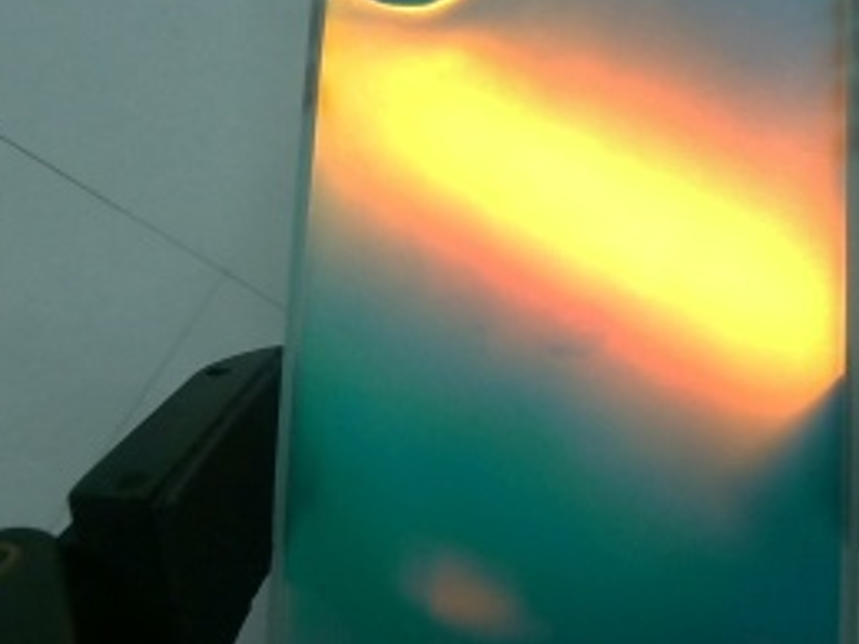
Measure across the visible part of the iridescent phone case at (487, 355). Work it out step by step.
True size ~ 6.7 cm
Endpoints: (283, 355), (857, 355)
Apparent size = 857 - 283 = 574 px
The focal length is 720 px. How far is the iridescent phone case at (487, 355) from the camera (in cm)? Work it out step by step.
Depth = focal length * true size / apparent size = 720 * 6.7 / 574 = 8.4 cm
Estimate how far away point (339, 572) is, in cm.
8.2
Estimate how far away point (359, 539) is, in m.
0.083
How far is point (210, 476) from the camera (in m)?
0.069
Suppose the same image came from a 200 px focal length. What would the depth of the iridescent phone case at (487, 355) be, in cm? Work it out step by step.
Depth = focal length * true size / apparent size = 200 * 6.7 / 574 = 2.3 cm
